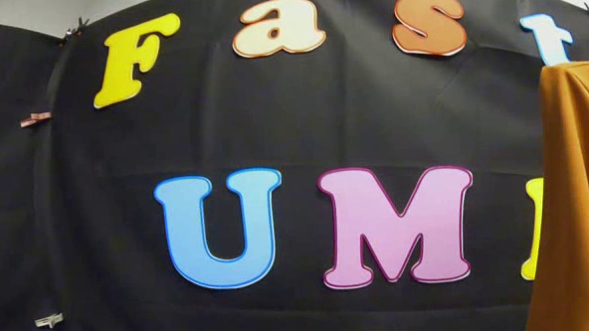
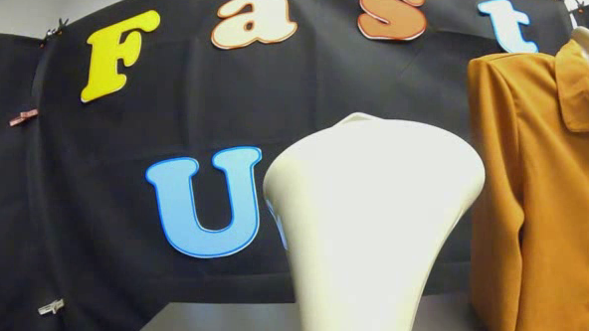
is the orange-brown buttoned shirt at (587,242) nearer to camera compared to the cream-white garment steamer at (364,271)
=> No
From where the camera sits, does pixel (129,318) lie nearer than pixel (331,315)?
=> No
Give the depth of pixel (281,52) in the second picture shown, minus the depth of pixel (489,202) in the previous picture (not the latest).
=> 18.2 cm
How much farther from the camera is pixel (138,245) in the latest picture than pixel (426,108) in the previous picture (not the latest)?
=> 13.0 cm
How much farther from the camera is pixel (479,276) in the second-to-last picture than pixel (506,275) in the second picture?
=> 39.8 cm
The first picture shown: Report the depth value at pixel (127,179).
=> 83.4 cm
